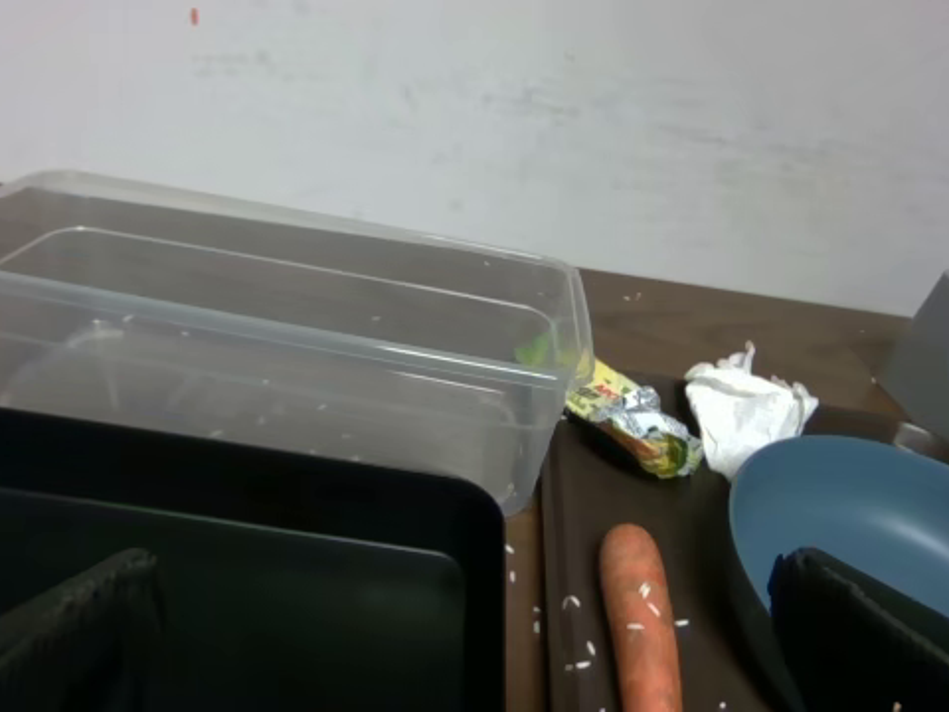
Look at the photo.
Suppose I mirror this picture across its horizontal axis. Would the shallow black bin at (331, 560) then appear on the right or left?
left
If you read the photo like a line of English text, does the dark blue bowl-plate at (853, 497) come after or before the middle?
after
Would it be wrong to say the gripper is to the right of the white tissue at (752, 412) in the wrist camera image?
yes
